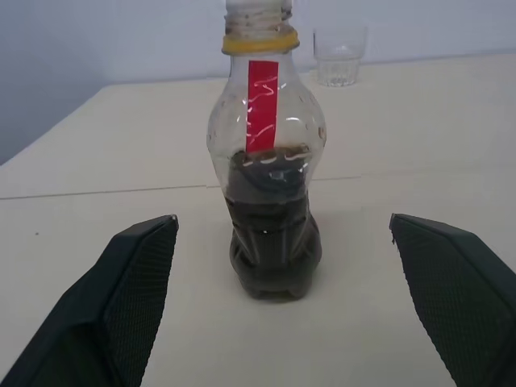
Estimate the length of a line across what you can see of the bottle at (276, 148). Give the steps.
Actual size ≈ 5.7 cm
Edge pixels: (208, 147), (322, 149)
Size in pixels = √((322 - 208)² + (149 - 147)²) = 114 px
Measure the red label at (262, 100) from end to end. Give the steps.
Actual size ≈ 3.7 cm
Edge pixels: (260, 150), (264, 61)
Size in pixels = √((264 - 260)² + (150 - 61)²) = 89 px
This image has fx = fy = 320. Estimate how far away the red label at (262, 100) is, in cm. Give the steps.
Distance = focal length × actual size / size in pixels = 320 × 3.7 / 89 = 13.3 cm
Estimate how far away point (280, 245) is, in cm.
16.8
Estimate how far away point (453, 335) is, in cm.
7.2
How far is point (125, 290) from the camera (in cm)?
6.4
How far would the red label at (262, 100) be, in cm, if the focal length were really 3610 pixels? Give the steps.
Distance = focal length × actual size / size in pixels = 3610 × 3.7 / 89 = 150.1 cm
